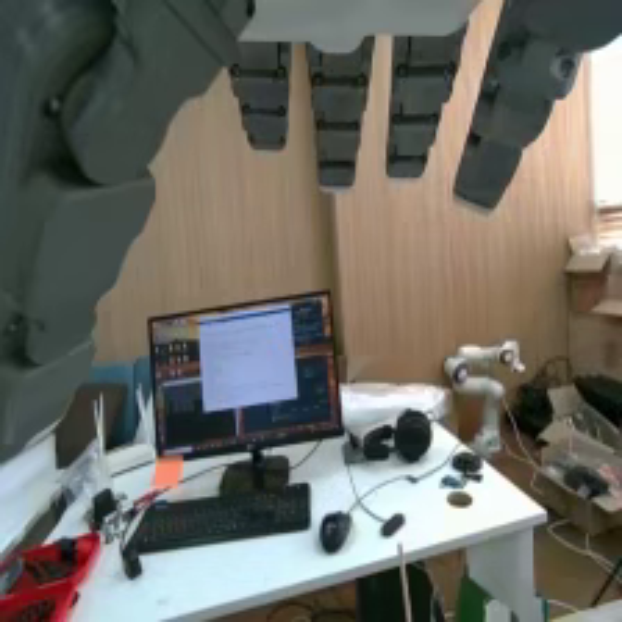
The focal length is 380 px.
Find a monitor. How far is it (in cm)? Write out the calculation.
Position in the image: (254, 376)
Edges: (153, 386), (335, 366)
Size in the image = sqrt((335 - 153)**2 + (386 - 366)**2) = 183 px
Real size ~ 52.5 cm
Depth = focal length * real size / size in the image = 380 * 52.5 / 183 = 109.0 cm
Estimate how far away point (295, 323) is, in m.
1.099
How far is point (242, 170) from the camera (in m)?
2.708
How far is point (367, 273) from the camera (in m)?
2.658
